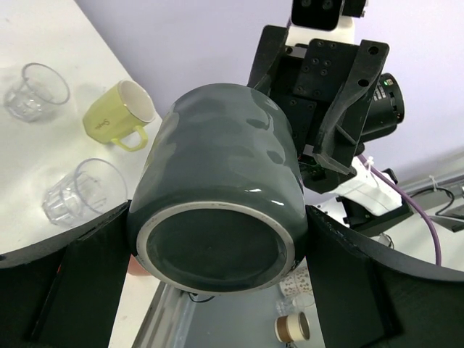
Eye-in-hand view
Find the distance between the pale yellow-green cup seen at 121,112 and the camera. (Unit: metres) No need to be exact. 0.47 m
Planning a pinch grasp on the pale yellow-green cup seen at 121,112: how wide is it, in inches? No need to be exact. 4 in
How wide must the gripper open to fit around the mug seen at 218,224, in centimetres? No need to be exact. 7 cm
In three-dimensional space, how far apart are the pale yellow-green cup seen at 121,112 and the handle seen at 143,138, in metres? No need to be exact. 0.06 m
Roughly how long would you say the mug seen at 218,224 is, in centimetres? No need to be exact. 11 cm
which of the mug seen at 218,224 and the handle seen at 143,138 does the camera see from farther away The handle
